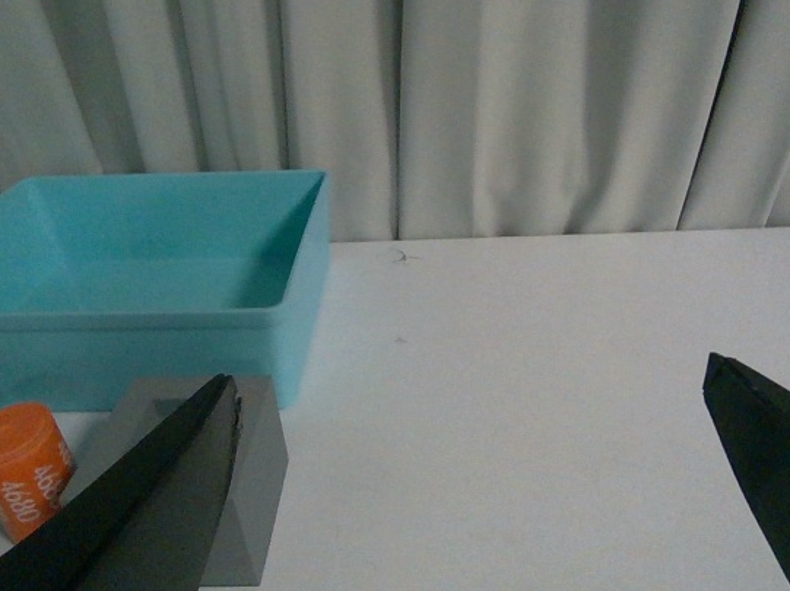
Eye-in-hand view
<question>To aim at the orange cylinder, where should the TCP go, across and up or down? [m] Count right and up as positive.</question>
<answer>[-0.222, -0.188]</answer>
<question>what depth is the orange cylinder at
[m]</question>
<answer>0.319</answer>
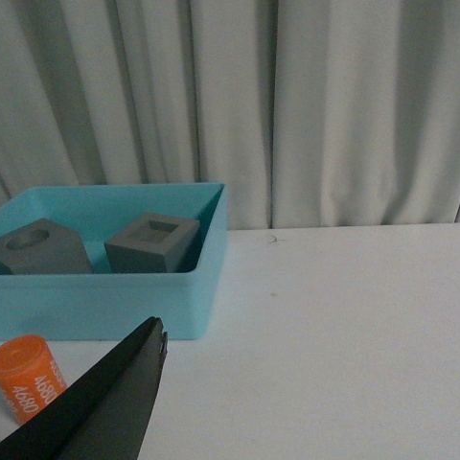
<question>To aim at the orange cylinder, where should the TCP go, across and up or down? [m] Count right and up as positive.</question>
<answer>[-0.220, -0.189]</answer>
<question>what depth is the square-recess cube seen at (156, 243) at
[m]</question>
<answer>0.478</answer>
